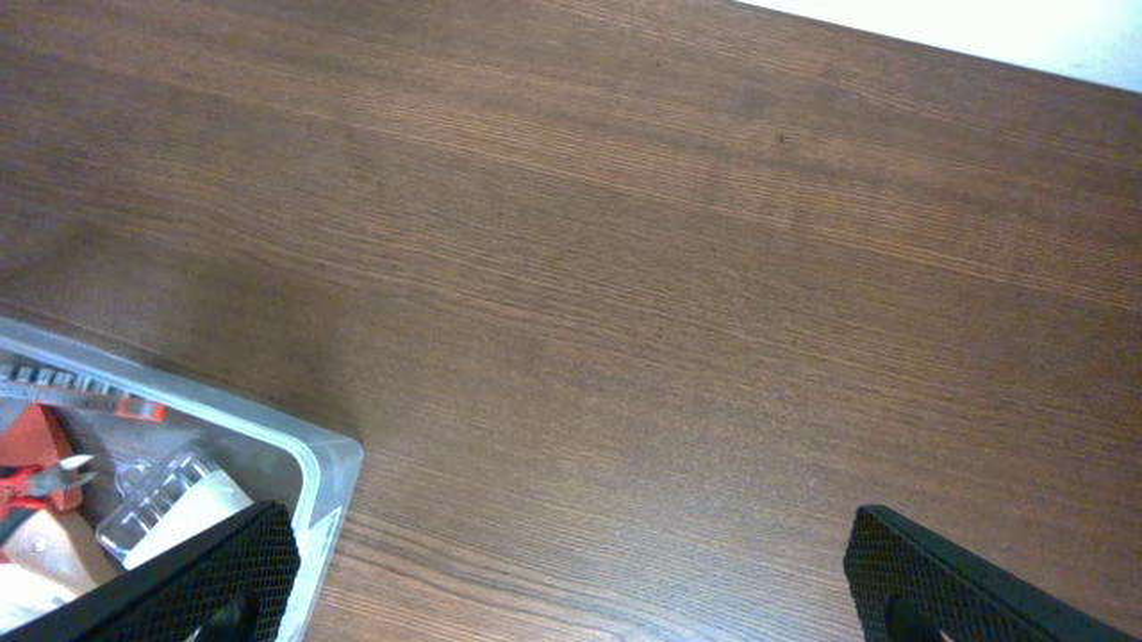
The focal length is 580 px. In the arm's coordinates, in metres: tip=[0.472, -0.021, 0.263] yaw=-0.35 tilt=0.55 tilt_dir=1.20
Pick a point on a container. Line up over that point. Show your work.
Container: at (311, 478)
Going straight down, the gripper lands at: (561, 425)
Error right in the image: about -0.114 m
Error up in the image: about -0.019 m
Image right, in the arm's axes = (cos(yaw), sin(yaw)) = (cos(-0.35), sin(-0.35)) = (0.939, -0.343)
Image up, in the arm's axes = (-sin(yaw), cos(yaw)) = (0.343, 0.939)
Move = error right * image right + error up * image up = -0.114 * (0.939, -0.343) + (-0.019) * (0.343, 0.939) = (-0.114, 0.021) m
Goal = tip + move = (0.472, -0.021) + (-0.114, 0.021) = (0.358, 0.000) m
Distance to move = sqrt((-0.114)^2 + 0.021^2) = 0.116 m
Lined up before moving (within 0.02 m)? 0.116 >= 0.02, so no
